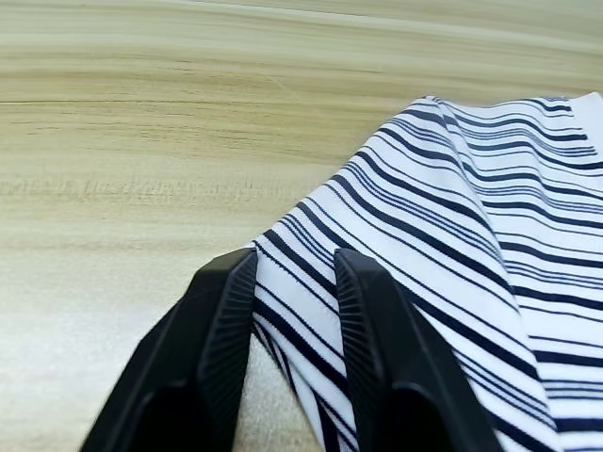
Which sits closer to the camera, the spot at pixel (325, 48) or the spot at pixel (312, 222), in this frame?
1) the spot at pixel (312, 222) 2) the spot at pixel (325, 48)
1
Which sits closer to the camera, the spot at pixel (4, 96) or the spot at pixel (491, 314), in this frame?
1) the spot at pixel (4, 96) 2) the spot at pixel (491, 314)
2
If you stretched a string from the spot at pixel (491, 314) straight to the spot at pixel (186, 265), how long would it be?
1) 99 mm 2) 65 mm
1
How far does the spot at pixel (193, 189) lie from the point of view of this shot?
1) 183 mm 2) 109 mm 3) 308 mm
2
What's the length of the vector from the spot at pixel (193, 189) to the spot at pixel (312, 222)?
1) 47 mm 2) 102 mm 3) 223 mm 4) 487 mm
1
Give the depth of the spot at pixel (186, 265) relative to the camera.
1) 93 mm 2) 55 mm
1
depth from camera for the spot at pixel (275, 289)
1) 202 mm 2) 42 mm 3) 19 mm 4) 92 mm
4
